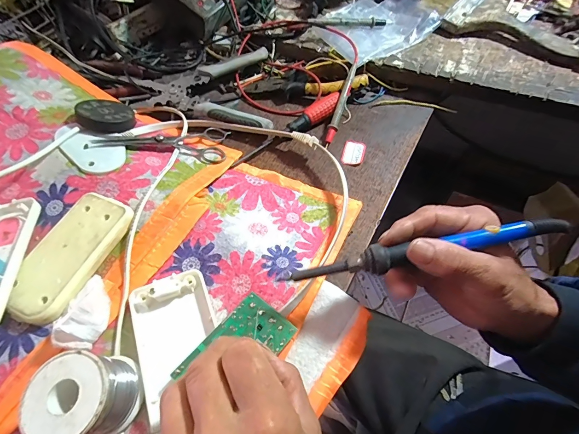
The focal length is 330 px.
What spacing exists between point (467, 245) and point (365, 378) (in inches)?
13.88

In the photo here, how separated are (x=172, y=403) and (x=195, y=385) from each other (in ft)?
0.064

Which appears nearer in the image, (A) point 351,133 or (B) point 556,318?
(B) point 556,318

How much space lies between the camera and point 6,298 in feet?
0.812

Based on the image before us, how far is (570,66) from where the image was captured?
0.398 m

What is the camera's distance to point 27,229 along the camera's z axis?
0.288 metres

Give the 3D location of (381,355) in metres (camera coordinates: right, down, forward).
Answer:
(0.144, 0.216, 0.512)

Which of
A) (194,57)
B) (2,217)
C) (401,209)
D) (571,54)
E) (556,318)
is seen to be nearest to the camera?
(556,318)

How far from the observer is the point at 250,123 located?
0.395m

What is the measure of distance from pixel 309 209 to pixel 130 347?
0.198 m

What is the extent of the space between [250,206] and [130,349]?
16.3 cm

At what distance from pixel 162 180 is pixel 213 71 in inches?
7.42

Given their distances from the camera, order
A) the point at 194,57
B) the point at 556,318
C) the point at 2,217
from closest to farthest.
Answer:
the point at 556,318 < the point at 2,217 < the point at 194,57

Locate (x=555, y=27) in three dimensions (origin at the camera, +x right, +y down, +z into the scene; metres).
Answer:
(0.366, -0.260, 0.449)

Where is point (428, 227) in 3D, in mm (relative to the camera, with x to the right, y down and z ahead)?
(105, 8, 246)

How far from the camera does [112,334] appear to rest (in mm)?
260

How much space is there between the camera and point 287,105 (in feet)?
1.429

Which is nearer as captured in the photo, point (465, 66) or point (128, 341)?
point (128, 341)

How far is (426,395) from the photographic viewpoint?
0.478 metres

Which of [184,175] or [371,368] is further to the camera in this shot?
[371,368]

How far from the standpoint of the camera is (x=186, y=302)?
0.904ft

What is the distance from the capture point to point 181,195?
0.320m

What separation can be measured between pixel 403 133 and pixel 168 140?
27.7 cm
